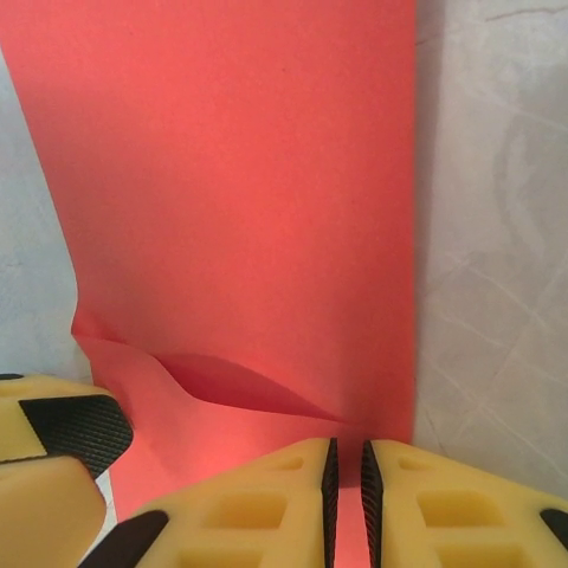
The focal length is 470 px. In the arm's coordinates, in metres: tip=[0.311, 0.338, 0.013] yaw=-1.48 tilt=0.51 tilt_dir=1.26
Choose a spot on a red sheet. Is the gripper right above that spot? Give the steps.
Red sheet: at (225, 141)
Where the gripper would land: (355, 457)
Offset right in the picture ≈ -0.025 m
Offset up in the picture ≈ 0.063 m
Picture right, in the arm's axes = (cos(yaw), sin(yaw)) = (cos(-1.48), sin(-1.48)) = (0.091, -0.996)
Picture up, in the arm's axes = (-sin(yaw), cos(yaw)) = (0.996, 0.091)
Move = offset right × picture right + offset up × picture up = -0.025 × (0.091, -0.996) + 0.063 × (0.996, 0.091) = (0.060, 0.031) m
New position = tip + move = (0.311, 0.338) + (0.060, 0.031) = (0.371, 0.369) m
Distance to move = √(0.060² + 0.031²) = 0.068 m
Lined up (within 0.02 m)? 0.068 ≥ 0.02, so no
